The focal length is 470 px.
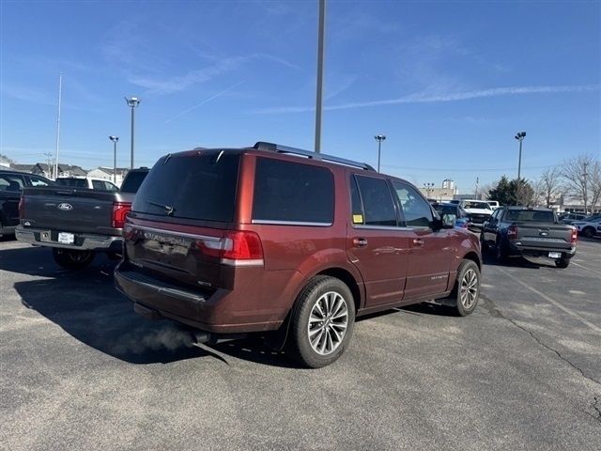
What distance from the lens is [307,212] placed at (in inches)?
167

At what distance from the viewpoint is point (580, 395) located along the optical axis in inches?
163

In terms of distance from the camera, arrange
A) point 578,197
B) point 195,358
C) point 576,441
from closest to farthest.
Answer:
point 576,441 < point 195,358 < point 578,197

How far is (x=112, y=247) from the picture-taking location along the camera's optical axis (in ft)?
22.2

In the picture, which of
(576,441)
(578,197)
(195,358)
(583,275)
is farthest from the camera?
(578,197)

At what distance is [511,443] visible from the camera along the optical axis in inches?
128

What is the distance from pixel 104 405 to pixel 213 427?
89 centimetres

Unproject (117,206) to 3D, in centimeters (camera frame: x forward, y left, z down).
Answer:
(676, 263, -28)

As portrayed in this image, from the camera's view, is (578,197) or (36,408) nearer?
(36,408)

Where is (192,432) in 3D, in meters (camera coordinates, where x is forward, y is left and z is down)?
(3.17, 0.73, 1.40)

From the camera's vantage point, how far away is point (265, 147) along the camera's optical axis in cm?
425

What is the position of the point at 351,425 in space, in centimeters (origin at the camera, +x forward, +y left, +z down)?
(338, -37, 144)

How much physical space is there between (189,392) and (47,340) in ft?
6.47

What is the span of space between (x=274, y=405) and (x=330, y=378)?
29.4 inches

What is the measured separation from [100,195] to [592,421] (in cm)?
639

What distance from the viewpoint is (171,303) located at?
12.9 ft

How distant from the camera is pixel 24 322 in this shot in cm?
531

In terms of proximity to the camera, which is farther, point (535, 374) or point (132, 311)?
point (132, 311)

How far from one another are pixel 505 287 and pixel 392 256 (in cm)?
557

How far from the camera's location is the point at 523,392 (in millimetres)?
4109

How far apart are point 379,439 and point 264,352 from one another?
1785 millimetres

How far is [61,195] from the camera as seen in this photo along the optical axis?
711cm

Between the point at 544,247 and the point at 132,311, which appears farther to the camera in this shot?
the point at 544,247
